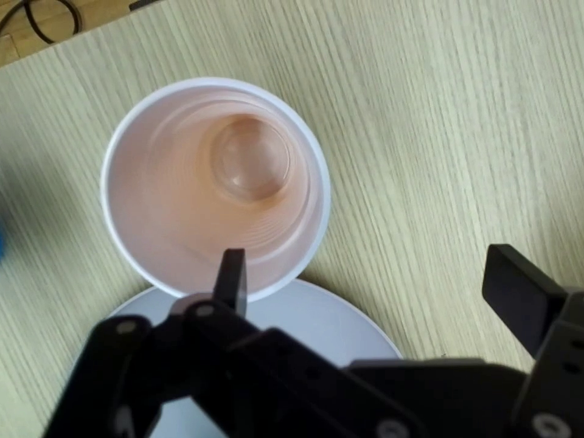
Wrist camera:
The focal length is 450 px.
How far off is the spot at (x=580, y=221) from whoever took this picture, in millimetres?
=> The camera is separated from the spot at (x=580, y=221) by 294 millimetres.
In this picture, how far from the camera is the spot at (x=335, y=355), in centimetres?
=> The spot at (x=335, y=355) has a depth from the camera of 31.4 centimetres.
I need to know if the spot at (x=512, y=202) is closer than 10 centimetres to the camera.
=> no
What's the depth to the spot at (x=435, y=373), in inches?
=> The estimated depth of the spot at (x=435, y=373) from the camera is 3.8 inches.
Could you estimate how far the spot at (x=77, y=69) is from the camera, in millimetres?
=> The range from the camera to the spot at (x=77, y=69) is 281 millimetres.
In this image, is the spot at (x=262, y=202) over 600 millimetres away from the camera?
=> no
